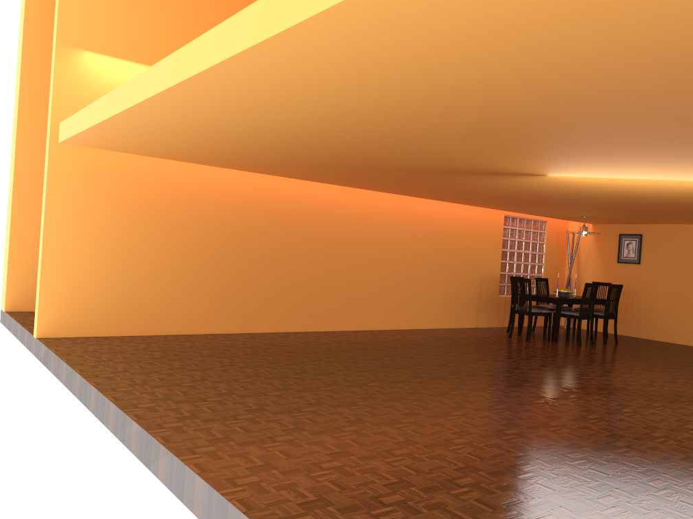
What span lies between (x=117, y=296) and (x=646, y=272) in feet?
24.5

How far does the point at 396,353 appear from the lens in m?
6.02

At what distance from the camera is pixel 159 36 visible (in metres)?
5.97

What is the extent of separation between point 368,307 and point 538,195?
8.29 feet

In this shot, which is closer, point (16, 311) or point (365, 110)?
point (365, 110)

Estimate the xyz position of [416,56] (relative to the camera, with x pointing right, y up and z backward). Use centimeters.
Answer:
(26, 77, -228)

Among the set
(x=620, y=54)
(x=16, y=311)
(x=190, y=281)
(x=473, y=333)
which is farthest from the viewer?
(x=473, y=333)

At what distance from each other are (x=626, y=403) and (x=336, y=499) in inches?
117

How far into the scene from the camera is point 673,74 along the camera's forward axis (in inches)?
90.1

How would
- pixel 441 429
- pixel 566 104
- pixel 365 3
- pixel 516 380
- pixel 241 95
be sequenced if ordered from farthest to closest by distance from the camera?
pixel 516 380 > pixel 441 429 > pixel 241 95 > pixel 566 104 > pixel 365 3

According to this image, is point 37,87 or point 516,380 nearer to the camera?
point 516,380

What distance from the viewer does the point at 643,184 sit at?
5.09m

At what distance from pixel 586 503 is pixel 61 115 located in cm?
520

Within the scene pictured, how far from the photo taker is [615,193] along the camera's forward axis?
230 inches

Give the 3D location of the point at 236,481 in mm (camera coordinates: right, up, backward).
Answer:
(-448, -900, -2461)

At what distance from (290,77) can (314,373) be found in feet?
8.74

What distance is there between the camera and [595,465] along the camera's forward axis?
2.98 m

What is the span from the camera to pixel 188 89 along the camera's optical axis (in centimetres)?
301

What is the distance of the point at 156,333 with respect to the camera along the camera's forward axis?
240 inches

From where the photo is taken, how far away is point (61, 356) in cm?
473

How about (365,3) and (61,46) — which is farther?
(61,46)

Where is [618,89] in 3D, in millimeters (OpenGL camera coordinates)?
(1131, 707, -2523)

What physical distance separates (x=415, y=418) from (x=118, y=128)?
279cm
